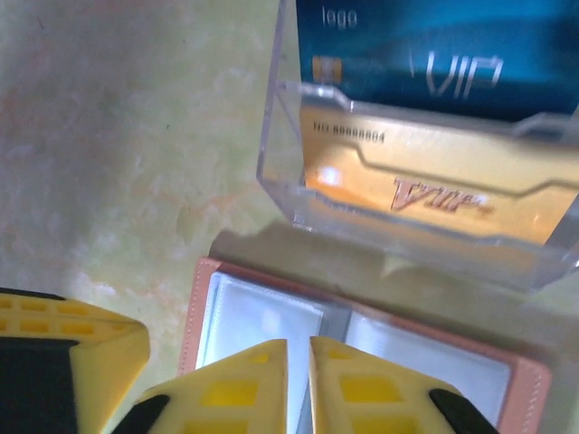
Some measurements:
- Report the distance the gold card at (477, 184) lies ahead of the fingertips along the gripper's heading. [m]
- 0.035 m.
- Quick one: gripper-relative move to the blue credit card at (495, 59), all three components, in m?
- Right by 0.056 m / up by 0.071 m / forward by 0.040 m.
- What lateral and vertical jog brings the TCP onto the line toward the gold card at (477, 184), in m?
- Right by 0.056 m / up by 0.035 m.
